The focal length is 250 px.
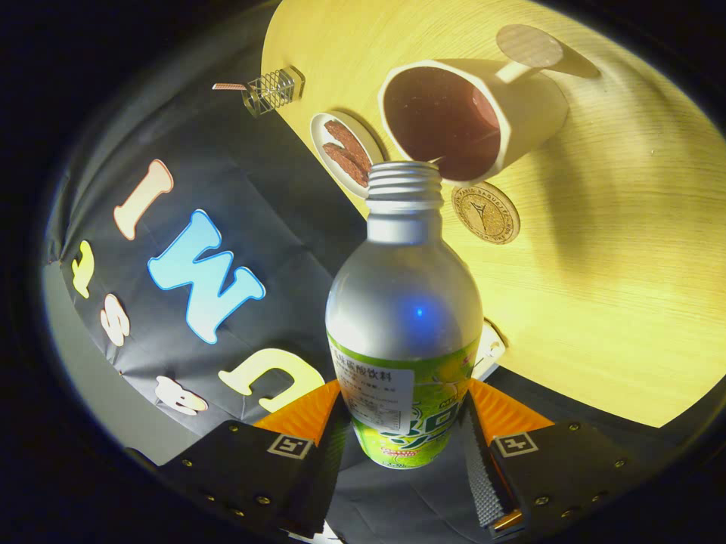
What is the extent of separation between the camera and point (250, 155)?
0.579m

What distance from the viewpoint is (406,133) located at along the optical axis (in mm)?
144

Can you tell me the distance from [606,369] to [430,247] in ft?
1.559

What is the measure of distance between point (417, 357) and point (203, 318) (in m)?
0.733

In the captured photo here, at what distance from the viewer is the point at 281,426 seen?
8.5cm

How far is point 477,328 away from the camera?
83 mm

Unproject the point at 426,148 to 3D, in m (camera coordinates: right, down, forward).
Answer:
(0.040, -0.099, 0.148)

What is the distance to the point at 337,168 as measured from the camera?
47.4 cm

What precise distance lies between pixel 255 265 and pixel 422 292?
632mm

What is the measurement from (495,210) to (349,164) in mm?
291

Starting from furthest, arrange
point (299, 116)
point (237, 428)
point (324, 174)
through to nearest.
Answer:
point (324, 174) → point (299, 116) → point (237, 428)

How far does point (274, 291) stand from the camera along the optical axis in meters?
0.643

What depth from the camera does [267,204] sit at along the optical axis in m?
0.612

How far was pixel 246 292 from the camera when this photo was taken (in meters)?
0.626

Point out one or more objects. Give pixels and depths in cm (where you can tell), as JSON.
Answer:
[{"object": "bottle", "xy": [404, 317], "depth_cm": 7.4}, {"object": "wire holder", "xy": [273, 90]}, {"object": "cup", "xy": [477, 121], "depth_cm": 13.6}, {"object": "table", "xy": [632, 303]}, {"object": "coaster", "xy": [485, 213], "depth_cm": 26.5}, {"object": "small dish", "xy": [346, 155], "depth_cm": 40.7}]

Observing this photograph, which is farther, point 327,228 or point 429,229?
point 327,228

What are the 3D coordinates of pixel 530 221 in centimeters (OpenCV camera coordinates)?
(17.7, -6.6, 21.7)

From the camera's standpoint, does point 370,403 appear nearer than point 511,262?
Yes
